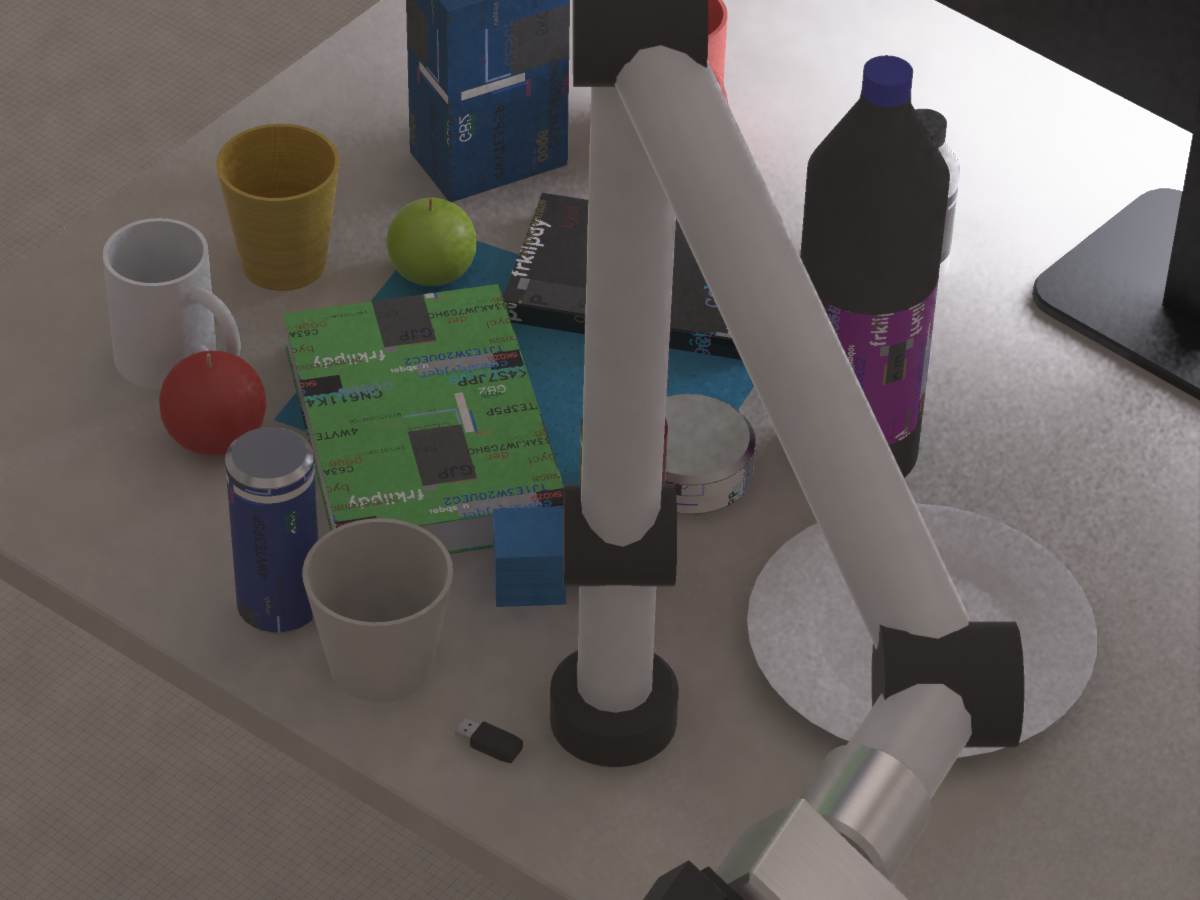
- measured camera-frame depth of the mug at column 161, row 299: 7.2 ft
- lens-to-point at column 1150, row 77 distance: 7.4 ft
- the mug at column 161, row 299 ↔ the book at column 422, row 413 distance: 0.6 ft
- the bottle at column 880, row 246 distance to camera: 6.7 ft
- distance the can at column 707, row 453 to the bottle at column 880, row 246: 0.7 ft
